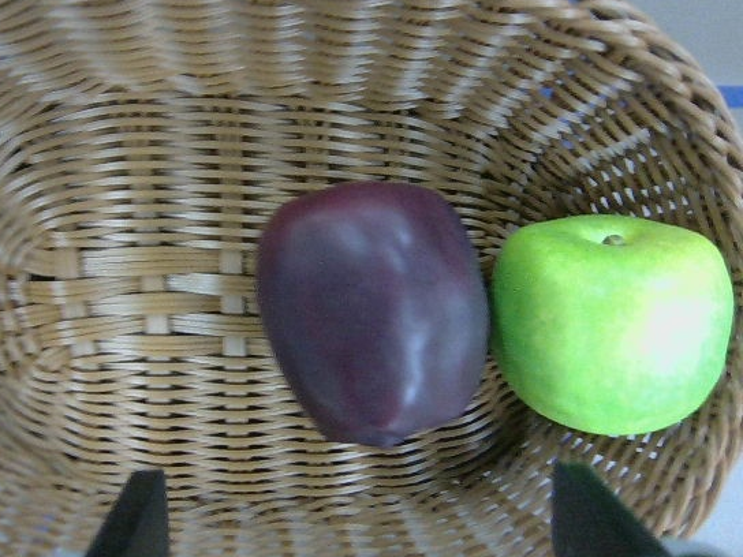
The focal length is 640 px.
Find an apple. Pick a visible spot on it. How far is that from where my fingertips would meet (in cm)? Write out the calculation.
Where the fingertips would meet: pixel (355, 479), depth ≈ 16.0 cm
Apple: pixel (613, 305), depth ≈ 20.1 cm
Ahead = object depth - fingertip depth = 20.1 - 16.0 = 4.1 cm
Right of the fingertips ≈ 8.5 cm
Down from the fingertips ≈ -4.1 cm
Total distance = √(ahead² + right² + down²) = √(4.1² + 8.5² + (-4.1)²) = 10.3 cm
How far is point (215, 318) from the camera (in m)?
0.254
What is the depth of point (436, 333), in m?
0.189
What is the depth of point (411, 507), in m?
0.275
